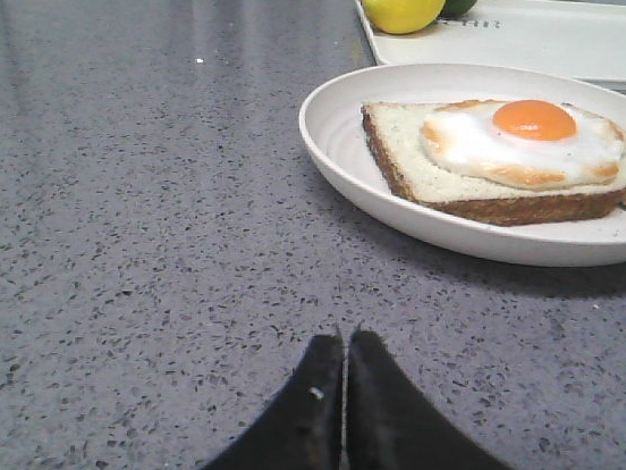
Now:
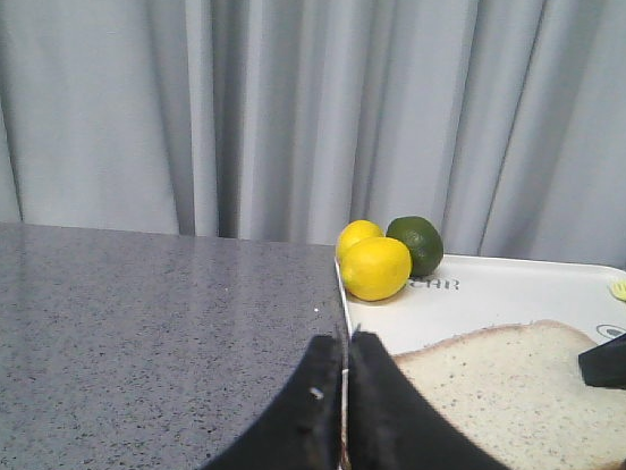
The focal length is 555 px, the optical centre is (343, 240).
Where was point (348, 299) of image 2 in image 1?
[374, 33]
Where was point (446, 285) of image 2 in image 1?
[484, 24]
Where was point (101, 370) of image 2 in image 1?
[93, 83]
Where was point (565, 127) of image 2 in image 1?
out of view
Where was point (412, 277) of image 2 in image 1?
[445, 15]
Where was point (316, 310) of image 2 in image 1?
[336, 43]
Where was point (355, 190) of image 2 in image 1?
out of view
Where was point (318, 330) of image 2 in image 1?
[337, 58]
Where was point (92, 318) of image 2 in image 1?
[79, 43]
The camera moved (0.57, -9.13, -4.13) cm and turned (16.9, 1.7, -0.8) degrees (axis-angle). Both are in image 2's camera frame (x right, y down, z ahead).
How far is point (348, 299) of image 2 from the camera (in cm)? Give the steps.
Same point in image 1: (374, 33)
Lens distortion: small
Corrected for the turn = (374, 33) rotated by (-16.9, -1.7, 0.8) degrees = (358, 206)
Shift in y = 206 − 299 = -93 px
Pixels from centre = 206 − 240 = -34 px
Depth = (focal length × move down − pixels from centre × move ahead) / shift = (555 × (-9.13) − (-34) × (-4.13)) / (-93) = (-5067.15 − 140.42) / (-93) = -5207.57 / (-93) = 56.0 cm
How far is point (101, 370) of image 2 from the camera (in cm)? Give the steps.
Same point in image 1: (93, 83)
Lens distortion: small
Corrected for the turn = (93, 83) rotated by (-16.9, -1.7, 0.8) degrees = (84, 246)
Shift in y = 246 − 370 = -124 px
Pixels from centre = 246 − 240 = 6 px
Depth = (focal length × move down − pixels from centre × move ahead) / shift = (555 × (-9.13) − 6 × (-4.13)) / (-124) = (-5067.15 − (-24.78)) / (-124) = -5042.37 / (-124) = 40.7 cm
